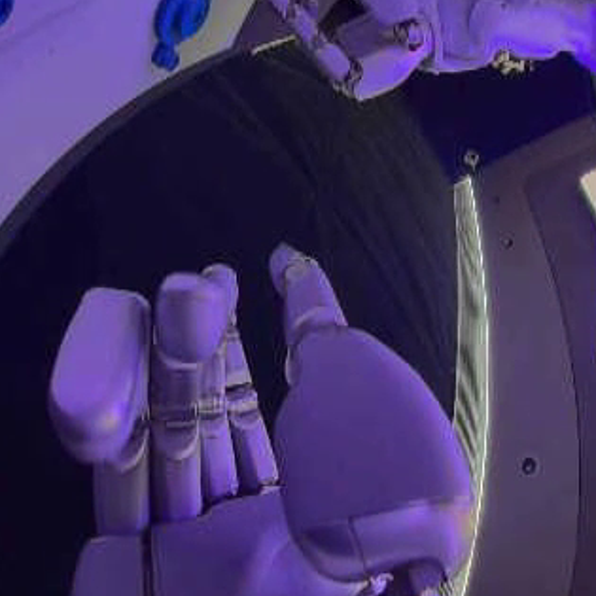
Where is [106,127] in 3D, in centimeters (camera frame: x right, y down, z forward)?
(-17.1, -13.3, 17.9)

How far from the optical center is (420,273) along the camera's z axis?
1.487 m

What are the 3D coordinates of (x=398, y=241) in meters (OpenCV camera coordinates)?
(0.541, -0.254, 1.329)

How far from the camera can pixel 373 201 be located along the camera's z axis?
47.33 inches

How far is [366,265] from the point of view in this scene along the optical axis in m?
1.072

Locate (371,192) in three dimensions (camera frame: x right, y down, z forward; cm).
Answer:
(36.2, -42.1, 120.7)

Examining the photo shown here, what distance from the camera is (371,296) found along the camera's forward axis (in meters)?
1.066

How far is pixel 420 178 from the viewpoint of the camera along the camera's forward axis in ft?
5.945

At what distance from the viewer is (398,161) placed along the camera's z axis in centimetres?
154.5

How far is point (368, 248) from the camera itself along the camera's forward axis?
109.7 cm

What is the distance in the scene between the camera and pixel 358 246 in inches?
41.22

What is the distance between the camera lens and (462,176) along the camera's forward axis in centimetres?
251.8

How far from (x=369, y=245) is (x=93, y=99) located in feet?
3.549
